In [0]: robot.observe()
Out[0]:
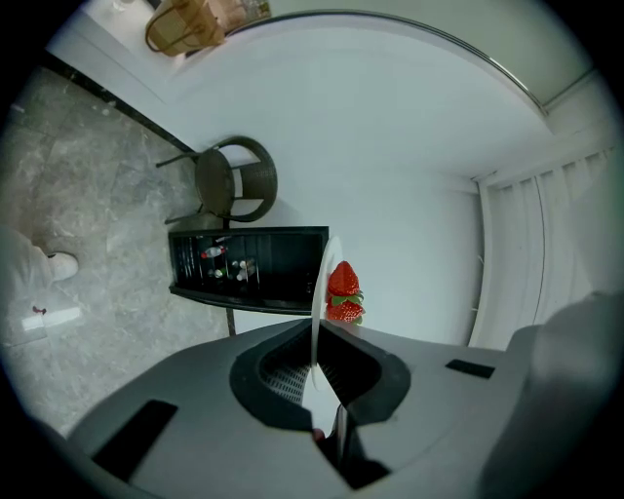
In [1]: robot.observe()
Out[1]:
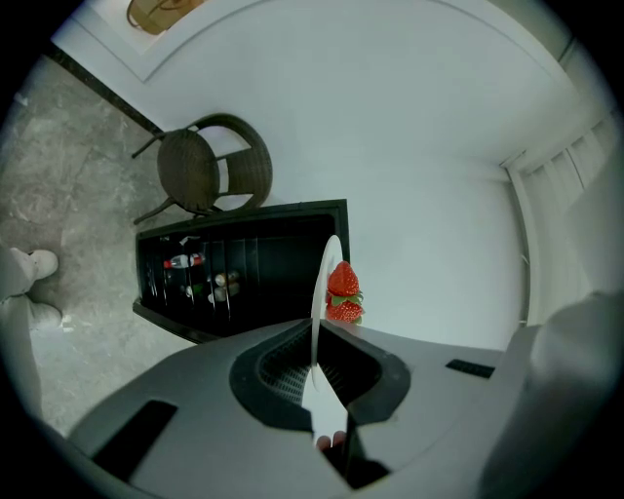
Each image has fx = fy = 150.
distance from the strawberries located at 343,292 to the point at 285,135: 37.7 inches
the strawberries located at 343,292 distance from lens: 5.2 inches
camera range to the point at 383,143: 31.9 inches
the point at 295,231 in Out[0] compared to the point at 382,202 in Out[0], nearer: The point at 295,231 in Out[0]
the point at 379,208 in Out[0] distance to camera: 46.5 inches
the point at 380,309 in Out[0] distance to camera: 48.0 inches
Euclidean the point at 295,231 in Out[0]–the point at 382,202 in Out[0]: 35.5 inches
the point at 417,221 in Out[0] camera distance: 45.4 inches
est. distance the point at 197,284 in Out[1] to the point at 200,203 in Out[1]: 16.6 inches
